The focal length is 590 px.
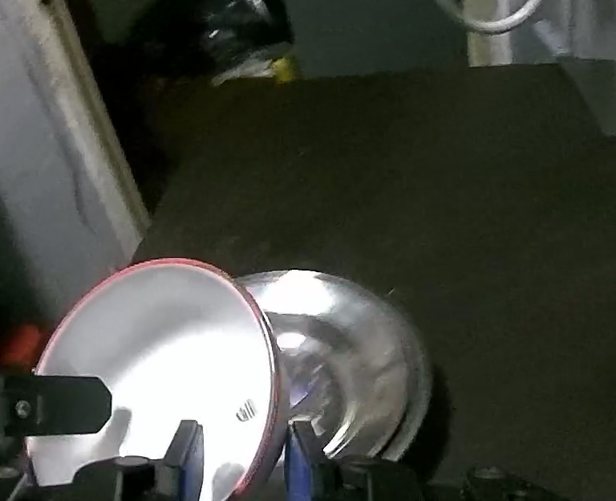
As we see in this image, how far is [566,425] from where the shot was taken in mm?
280

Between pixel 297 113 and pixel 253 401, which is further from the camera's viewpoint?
pixel 297 113

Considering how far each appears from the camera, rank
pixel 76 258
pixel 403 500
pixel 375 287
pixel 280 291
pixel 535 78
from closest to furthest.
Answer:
pixel 403 500 → pixel 280 291 → pixel 375 287 → pixel 535 78 → pixel 76 258

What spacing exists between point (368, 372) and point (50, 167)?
3.219 ft

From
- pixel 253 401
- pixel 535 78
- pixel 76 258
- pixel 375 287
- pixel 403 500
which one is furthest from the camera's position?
pixel 76 258

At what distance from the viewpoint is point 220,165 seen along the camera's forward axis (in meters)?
0.561

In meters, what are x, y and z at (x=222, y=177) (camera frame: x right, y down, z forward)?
(-0.077, -0.067, 0.541)

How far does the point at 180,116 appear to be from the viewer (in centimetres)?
193.0

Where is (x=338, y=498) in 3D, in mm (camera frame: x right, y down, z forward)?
(6, 42, 96)

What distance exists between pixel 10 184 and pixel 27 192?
41mm

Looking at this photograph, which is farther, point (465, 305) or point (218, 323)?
point (465, 305)

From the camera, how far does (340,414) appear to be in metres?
0.299

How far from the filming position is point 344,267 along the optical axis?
0.410 m

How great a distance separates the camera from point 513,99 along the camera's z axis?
22.46 inches

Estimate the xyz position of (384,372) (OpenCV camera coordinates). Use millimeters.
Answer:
(39, 61, 297)

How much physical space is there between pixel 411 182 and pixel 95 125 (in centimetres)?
78.1

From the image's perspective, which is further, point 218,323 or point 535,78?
point 535,78

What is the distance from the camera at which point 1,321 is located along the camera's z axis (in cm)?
134.2

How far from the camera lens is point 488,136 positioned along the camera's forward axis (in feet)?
1.707

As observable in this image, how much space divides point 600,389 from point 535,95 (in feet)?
1.212

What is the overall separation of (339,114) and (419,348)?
35.9cm

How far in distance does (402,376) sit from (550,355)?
98 mm

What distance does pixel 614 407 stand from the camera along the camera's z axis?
0.923 ft
